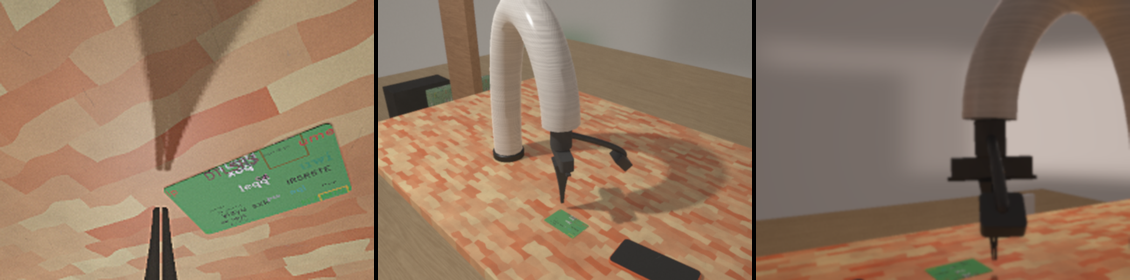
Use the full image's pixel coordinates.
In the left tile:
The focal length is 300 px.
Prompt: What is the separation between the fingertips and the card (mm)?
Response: around 57 millimeters

